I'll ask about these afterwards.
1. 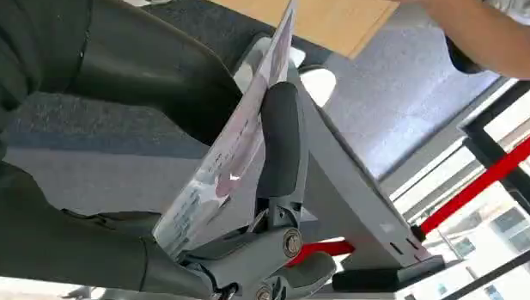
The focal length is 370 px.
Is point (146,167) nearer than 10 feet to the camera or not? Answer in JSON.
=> {"value": true}
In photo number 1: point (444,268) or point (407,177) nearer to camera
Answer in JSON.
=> {"value": "point (444,268)"}
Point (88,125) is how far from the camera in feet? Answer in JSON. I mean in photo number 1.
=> {"value_ft": 4.7}
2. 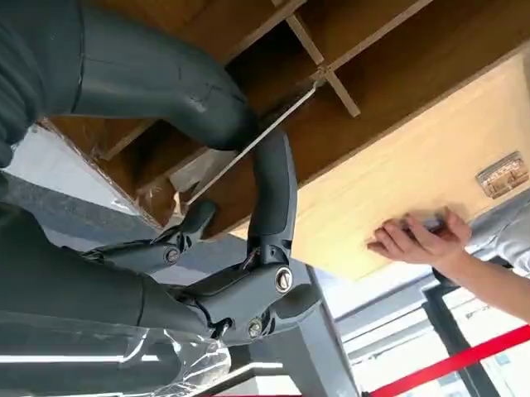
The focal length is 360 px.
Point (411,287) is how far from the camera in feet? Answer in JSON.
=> {"value_ft": 10.4}
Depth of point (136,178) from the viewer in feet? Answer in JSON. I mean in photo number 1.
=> {"value_ft": 5.8}
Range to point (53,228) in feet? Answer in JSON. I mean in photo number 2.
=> {"value_ft": 4.7}
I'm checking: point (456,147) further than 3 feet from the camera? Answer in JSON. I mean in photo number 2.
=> {"value": false}
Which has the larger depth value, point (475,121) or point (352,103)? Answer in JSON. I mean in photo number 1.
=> {"value": "point (475,121)"}
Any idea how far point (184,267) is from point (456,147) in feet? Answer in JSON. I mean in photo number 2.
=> {"value_ft": 5.5}
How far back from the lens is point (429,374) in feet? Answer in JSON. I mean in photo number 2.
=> {"value_ft": 4.3}
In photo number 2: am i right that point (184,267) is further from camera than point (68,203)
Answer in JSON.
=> {"value": true}
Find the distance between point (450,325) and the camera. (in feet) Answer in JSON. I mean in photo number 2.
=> {"value_ft": 10.1}
